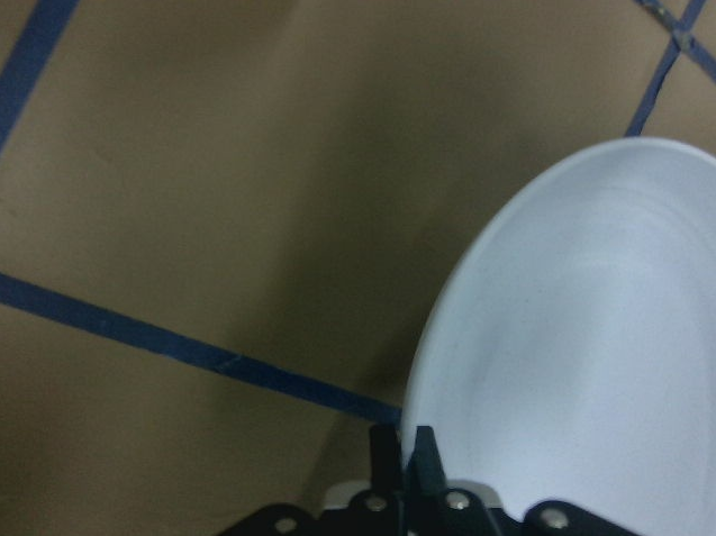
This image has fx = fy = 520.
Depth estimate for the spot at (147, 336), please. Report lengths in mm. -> 195 millimetres
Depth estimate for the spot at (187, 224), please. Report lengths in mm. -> 193 millimetres
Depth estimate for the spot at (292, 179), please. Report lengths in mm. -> 205 millimetres
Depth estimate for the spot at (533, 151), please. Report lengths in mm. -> 244 millimetres
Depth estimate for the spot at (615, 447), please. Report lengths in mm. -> 231 millimetres
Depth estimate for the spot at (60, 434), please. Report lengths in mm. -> 189 millimetres
